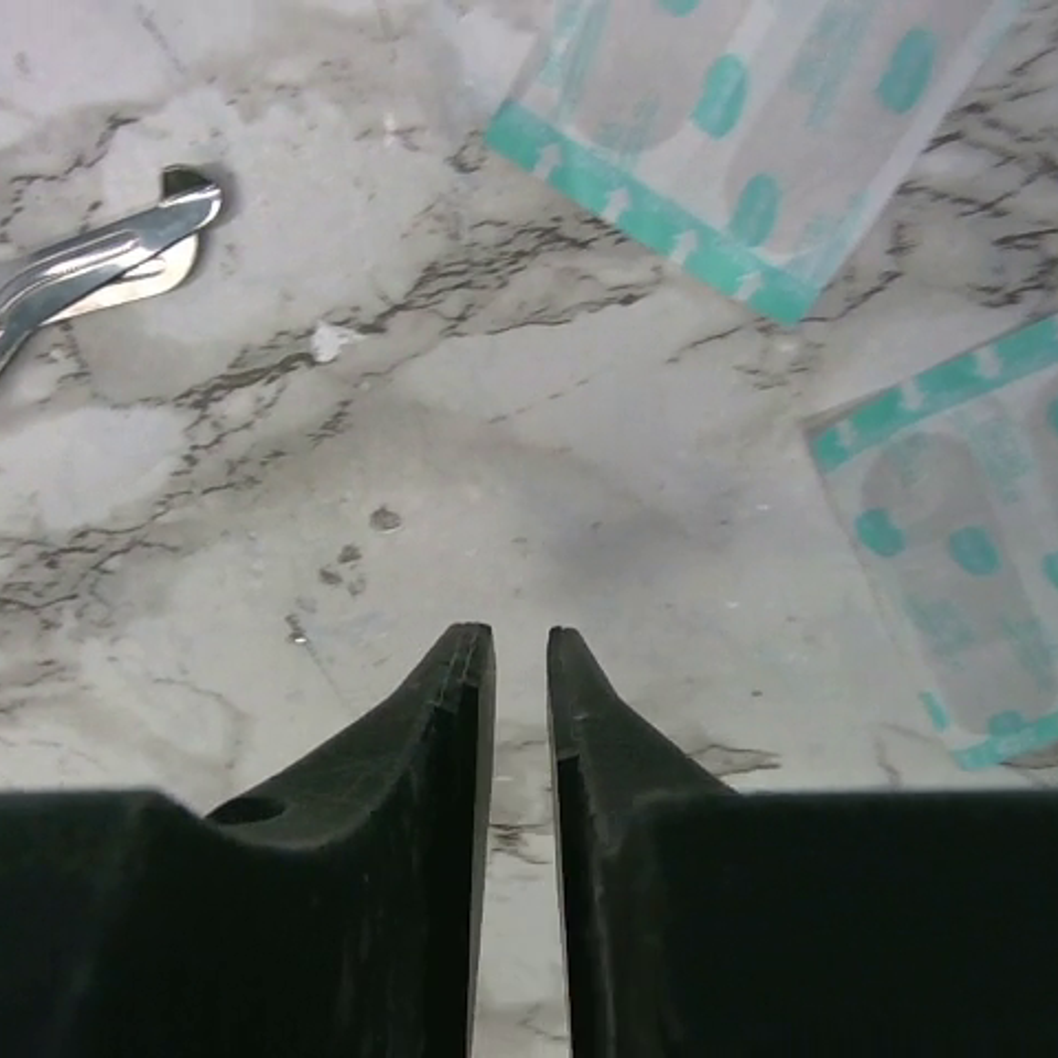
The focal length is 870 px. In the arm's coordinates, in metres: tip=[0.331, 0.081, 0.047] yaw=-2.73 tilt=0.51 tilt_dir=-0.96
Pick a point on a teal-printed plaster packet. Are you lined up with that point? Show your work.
Teal-printed plaster packet: pixel (743, 133)
Spot straight below the gripper: (540, 571)
Gap right in the picture ≈ 0.036 m
Gap up in the picture ≈ 0.082 m
Picture right, in the arm's axes = (cos(yaw), sin(yaw)) = (cos(-2.73), sin(-2.73)) = (-0.916, -0.400)
Picture up, in the arm's axes = (-sin(yaw), cos(yaw)) = (0.400, -0.916)
Move = gap right * picture right + gap up * picture up = 0.036 * (-0.916, -0.400) + 0.082 * (0.400, -0.916) = (0.000, -0.090) m
Goal = tip + move = (0.331, 0.081) + (0.000, -0.090) = (0.331, -0.009) m
Distance to move = sqrt(0.000^2 + (-0.090)^2) = 0.090 m
Lined up (within 0.02 m)? 0.090 >= 0.02, so no
